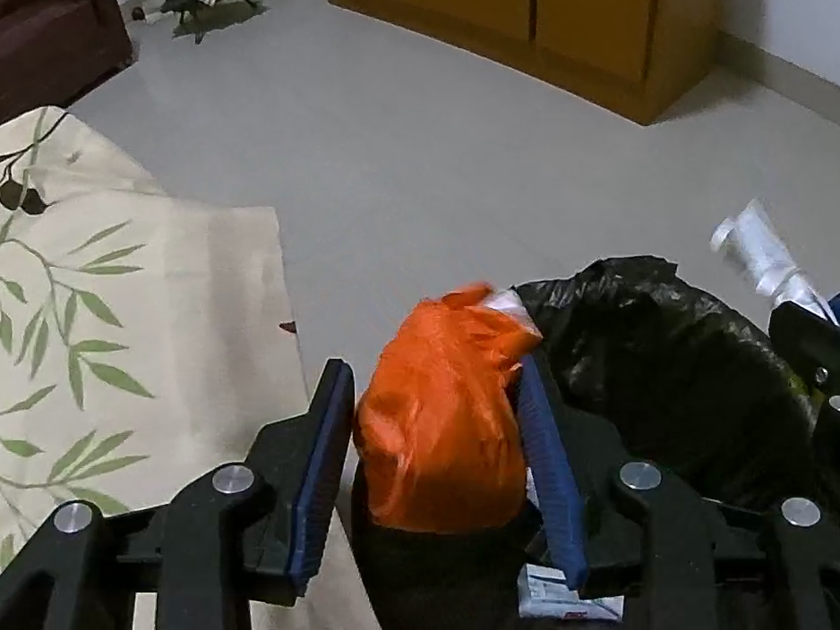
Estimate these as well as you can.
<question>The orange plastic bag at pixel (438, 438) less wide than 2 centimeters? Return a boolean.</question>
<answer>False</answer>
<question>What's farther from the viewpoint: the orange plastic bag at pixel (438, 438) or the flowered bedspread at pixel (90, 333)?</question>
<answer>The flowered bedspread</answer>
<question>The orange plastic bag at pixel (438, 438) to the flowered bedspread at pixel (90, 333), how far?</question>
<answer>Approx. 13.9 centimeters</answer>
